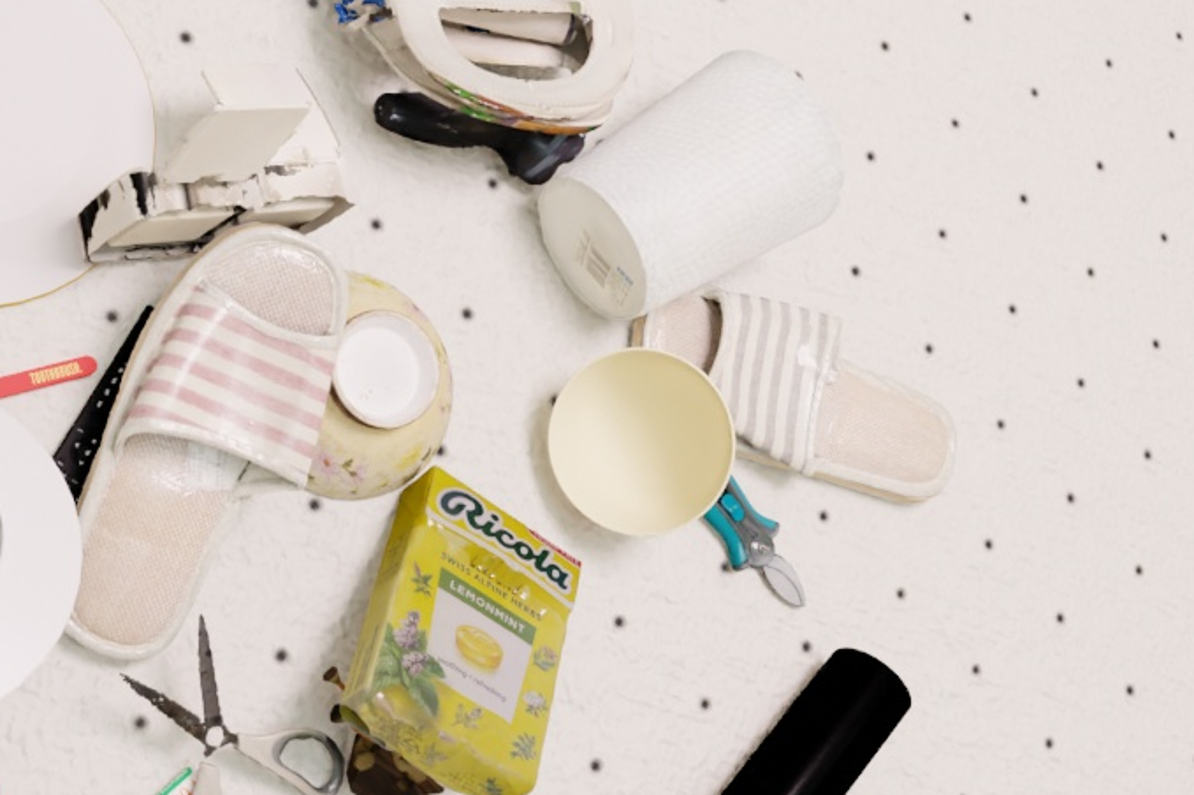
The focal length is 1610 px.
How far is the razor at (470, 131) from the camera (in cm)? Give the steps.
Edge pixels: (372, 107), (577, 156)
Actual size across the line of sight ≈ 13.7 cm
Size in pixels = √((577 − 372)² + (156 − 107)²) = 211 px
Depth = focal length × actual size / size in pixels = 1610 × 13.7 / 211 = 104.5 cm
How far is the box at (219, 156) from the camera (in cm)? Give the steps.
Edge pixels: (78, 215), (342, 166)
Actual size across the line of sight ≈ 15.0 cm
Size in pixels = √((342 − 78)² + (215 − 166)²) = 269 px
Depth = focal length × actual size / size in pixels = 1610 × 15.0 / 269 = 89.8 cm
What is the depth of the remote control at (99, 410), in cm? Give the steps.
Edge pixels: (150, 304), (75, 498)
Actual size across the line of sight ≈ 12.1 cm
Size in pixels = √((150 − 75)² + (498 − 304)²) = 208 px
Depth = focal length × actual size / size in pixels = 1610 × 12.1 / 208 = 93.7 cm
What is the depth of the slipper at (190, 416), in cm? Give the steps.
Edge pixels: (283, 226), (134, 661)
Actual size across the line of sight ≈ 25.6 cm
Size in pixels = √((283 − 134)² + (661 − 226)²) = 460 px
Depth = focal length × actual size / size in pixels = 1610 × 25.6 / 460 = 89.6 cm
